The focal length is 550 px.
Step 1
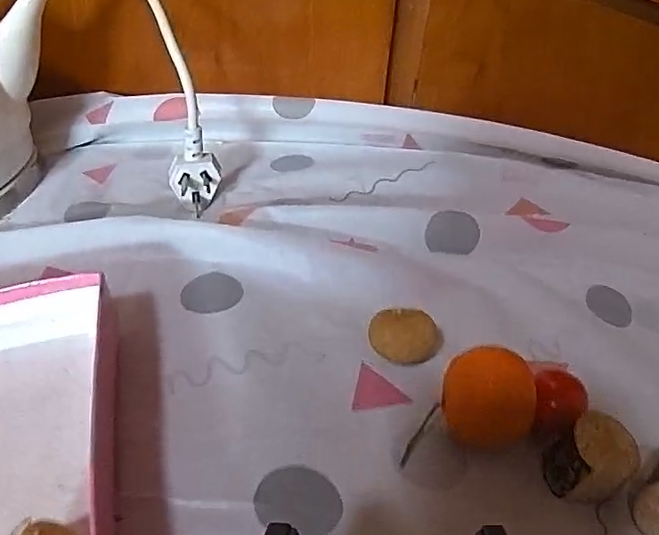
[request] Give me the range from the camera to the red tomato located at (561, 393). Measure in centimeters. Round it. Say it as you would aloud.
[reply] twenty centimetres
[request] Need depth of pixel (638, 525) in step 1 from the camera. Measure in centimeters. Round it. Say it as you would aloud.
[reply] seventeen centimetres
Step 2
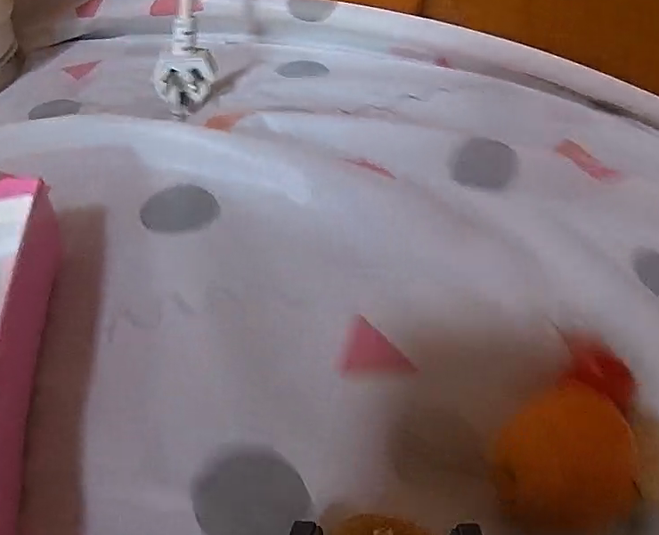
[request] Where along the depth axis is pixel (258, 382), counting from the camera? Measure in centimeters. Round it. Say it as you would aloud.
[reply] sixteen centimetres
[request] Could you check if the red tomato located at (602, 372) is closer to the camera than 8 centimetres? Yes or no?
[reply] no
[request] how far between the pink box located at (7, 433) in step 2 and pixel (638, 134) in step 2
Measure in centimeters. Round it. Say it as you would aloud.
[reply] thirty-eight centimetres
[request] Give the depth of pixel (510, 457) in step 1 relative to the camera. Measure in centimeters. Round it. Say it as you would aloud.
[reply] twenty centimetres
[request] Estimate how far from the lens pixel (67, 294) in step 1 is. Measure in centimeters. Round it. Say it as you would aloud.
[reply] twenty-three centimetres
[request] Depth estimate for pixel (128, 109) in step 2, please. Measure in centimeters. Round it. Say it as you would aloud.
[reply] twenty-seven centimetres
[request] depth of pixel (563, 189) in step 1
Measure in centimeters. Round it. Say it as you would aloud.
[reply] thirty-eight centimetres
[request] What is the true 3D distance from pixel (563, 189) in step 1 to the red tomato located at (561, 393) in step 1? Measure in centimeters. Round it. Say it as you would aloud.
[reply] twenty-three centimetres
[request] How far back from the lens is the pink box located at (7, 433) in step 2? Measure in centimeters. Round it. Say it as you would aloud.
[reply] twelve centimetres
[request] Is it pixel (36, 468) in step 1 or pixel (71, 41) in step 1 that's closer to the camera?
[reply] pixel (36, 468) in step 1
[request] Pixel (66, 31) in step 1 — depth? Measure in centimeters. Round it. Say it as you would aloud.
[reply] forty centimetres
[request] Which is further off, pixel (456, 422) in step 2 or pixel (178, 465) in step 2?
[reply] pixel (456, 422) in step 2
